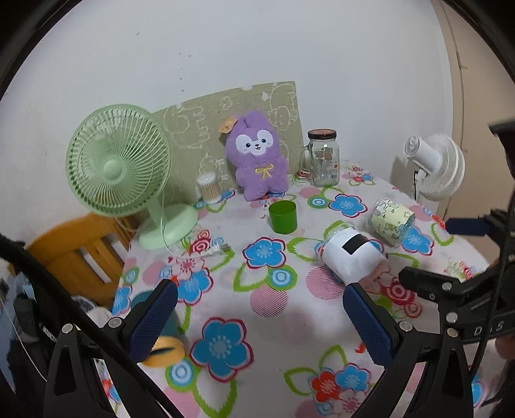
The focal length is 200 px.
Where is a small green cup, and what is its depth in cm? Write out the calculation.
Pixel: (283, 211)
Edge pixels: (281, 200), (284, 234)
Size in the image = √((284 − 281)² + (234 − 200)²) = 34 px
Physical size ≈ 6.7 cm
Distance from the camera = focal length × physical size / size in the image = 200 × 6.7 / 34 = 39.4 cm
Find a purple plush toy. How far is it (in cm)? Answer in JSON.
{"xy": [253, 141], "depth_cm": 44.1}
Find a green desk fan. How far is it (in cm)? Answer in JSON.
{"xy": [118, 154], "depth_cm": 24.8}
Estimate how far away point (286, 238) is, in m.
0.360
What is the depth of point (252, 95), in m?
0.443
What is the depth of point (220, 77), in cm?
39.6
